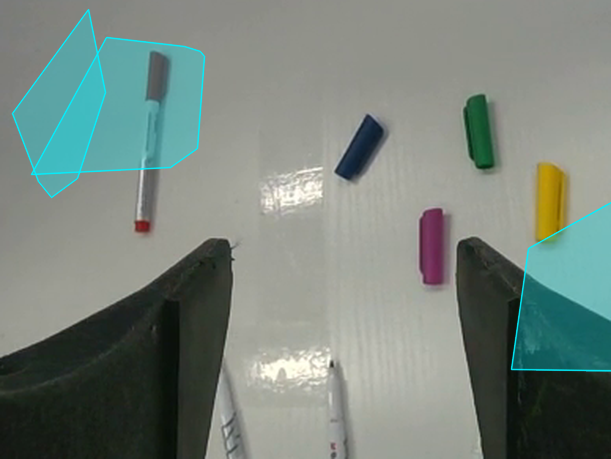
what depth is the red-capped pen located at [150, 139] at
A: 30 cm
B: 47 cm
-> B
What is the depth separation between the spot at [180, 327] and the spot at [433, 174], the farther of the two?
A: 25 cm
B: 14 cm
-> A
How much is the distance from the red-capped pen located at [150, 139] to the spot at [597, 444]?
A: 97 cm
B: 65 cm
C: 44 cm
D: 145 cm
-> C
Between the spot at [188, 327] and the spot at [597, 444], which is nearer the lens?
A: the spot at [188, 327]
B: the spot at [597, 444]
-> B
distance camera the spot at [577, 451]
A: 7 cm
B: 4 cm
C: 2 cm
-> A
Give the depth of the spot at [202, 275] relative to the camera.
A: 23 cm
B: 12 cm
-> B
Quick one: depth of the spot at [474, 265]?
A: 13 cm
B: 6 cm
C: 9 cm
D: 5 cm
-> A
